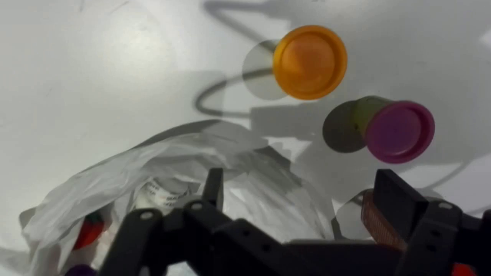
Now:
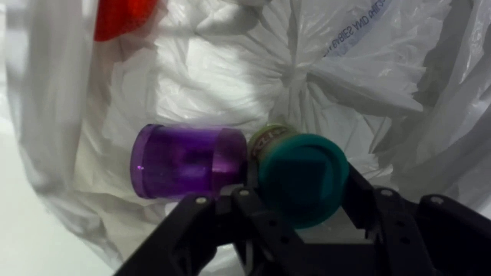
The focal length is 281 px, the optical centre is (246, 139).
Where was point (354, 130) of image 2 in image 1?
out of view
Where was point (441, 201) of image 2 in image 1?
on the gripper
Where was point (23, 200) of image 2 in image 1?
out of view
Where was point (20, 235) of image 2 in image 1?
out of view
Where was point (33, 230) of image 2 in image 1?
out of view
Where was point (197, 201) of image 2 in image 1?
on the gripper
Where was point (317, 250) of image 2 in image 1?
on the gripper
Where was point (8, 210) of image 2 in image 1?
out of view
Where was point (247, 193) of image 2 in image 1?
on the gripper
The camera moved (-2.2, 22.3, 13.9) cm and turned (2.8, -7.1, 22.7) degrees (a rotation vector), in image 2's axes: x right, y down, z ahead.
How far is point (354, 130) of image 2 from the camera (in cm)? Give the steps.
Match in image 1: out of view, so can't triangulate
Depth ≈ 19.0 cm
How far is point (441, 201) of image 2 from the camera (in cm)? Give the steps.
Match in image 1: it moves with the camera, so can't triangulate
Depth ≈ 11.5 cm
